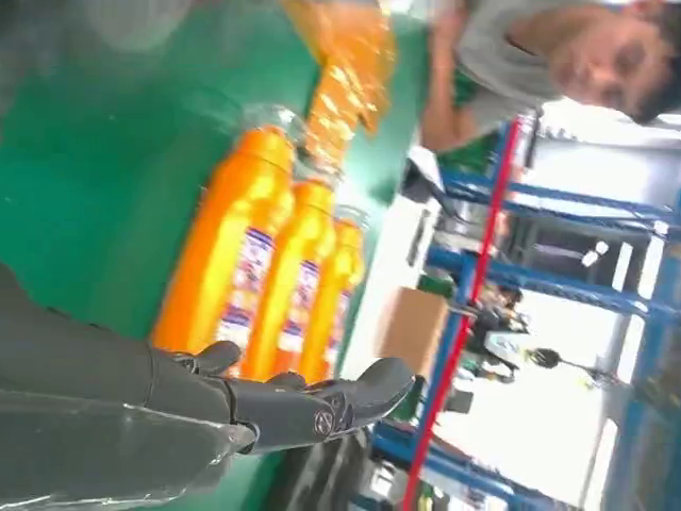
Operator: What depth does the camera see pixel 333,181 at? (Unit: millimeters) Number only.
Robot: 663
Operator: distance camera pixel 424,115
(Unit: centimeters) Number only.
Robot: 106.2
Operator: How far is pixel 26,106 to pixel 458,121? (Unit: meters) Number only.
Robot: 0.972
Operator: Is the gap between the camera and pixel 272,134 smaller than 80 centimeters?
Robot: yes
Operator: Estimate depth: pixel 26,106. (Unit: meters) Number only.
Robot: 0.249
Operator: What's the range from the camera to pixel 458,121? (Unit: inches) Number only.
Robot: 42.6
